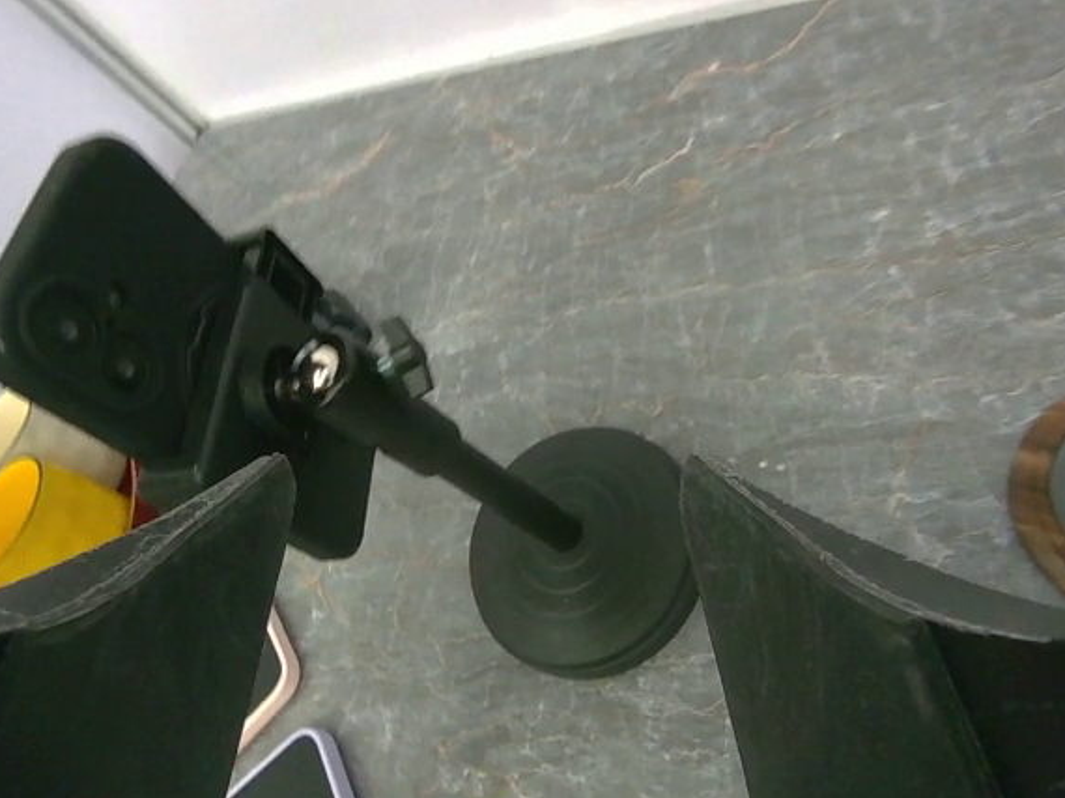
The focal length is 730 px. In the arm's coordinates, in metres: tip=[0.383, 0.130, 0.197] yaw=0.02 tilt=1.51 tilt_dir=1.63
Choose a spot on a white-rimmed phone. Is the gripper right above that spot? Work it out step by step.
White-rimmed phone: pixel (301, 782)
Spot straight below the gripper: (729, 672)
Offset right in the picture: about -0.204 m
Offset up in the picture: about -0.024 m
Picture right, in the arm's axes = (cos(yaw), sin(yaw)) = (cos(0.02), sin(0.02)) = (1.000, 0.020)
Picture up, in the arm's axes = (-sin(yaw), cos(yaw)) = (-0.020, 1.000)
Move = offset right * picture right + offset up * picture up = -0.204 * (1.000, 0.020) + (-0.024) * (-0.020, 1.000) = (-0.204, -0.028) m
Target = tip + move = (0.383, 0.130) + (-0.204, -0.028) = (0.179, 0.102) m
Length of the move = sqrt((-0.204)^2 + (-0.028)^2) = 0.206 m
Lined up (within 0.02 m)? 0.206 >= 0.02, so no
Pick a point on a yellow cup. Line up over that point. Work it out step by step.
Yellow cup: pixel (40, 513)
Spot straight below the gripper: (729, 672)
Offset right in the picture: about -0.372 m
Offset up in the picture: about 0.121 m
Picture right, in the arm's axes = (cos(yaw), sin(yaw)) = (cos(0.02), sin(0.02)) = (1.000, 0.020)
Picture up, in the arm's axes = (-sin(yaw), cos(yaw)) = (-0.020, 1.000)
Move = offset right * picture right + offset up * picture up = -0.372 * (1.000, 0.020) + 0.121 * (-0.020, 1.000) = (-0.374, 0.114) m
Target = tip + move = (0.383, 0.130) + (-0.374, 0.114) = (0.009, 0.244) m
Length of the move = sqrt((-0.374)^2 + 0.114^2) = 0.391 m
Lined up before the move (within 0.02 m)? 0.391 >= 0.02, so no
